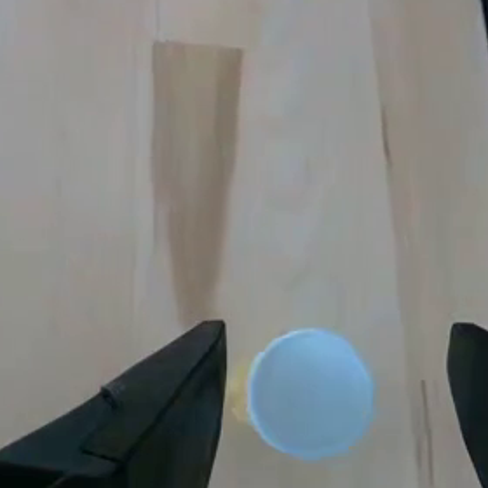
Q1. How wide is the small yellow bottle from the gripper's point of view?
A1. 2.6 cm

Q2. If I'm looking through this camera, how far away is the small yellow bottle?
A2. 11.2 cm

